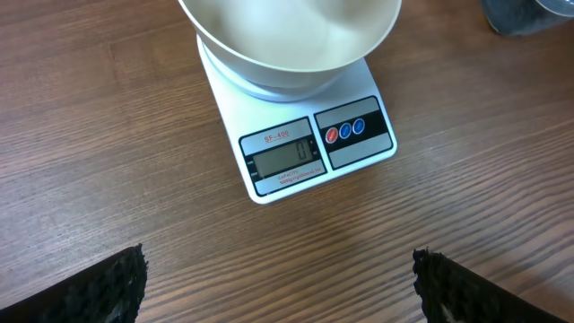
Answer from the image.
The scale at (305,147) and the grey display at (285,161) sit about 0.9 in from each other.
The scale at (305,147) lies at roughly 10.4 in from the camera.
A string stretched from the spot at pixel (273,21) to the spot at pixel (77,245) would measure 10.0 in.
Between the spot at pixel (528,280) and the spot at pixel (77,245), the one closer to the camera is the spot at pixel (77,245).
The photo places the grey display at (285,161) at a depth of 10.2 in.
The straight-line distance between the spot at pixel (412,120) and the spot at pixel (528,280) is 8.0 in.
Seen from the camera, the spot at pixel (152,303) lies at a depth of 9.4 in.
